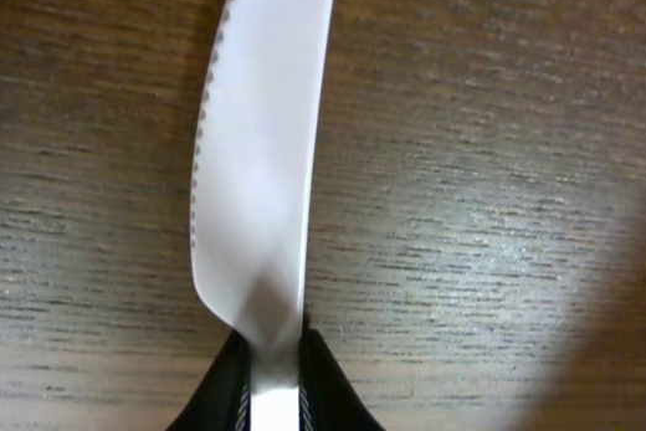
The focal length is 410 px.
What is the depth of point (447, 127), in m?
0.075
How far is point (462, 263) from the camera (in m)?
0.092
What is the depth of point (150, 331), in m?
0.092
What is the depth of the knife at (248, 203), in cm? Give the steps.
Physical size: about 2.2 cm
Edges: (191, 199), (308, 208)
Size in the image = sqrt((308 - 191)^2 + (208 - 199)^2) = 117 px
Distance from the camera = focal length * physical size / size in the image = 410 * 2.2 / 117 = 7.7 cm
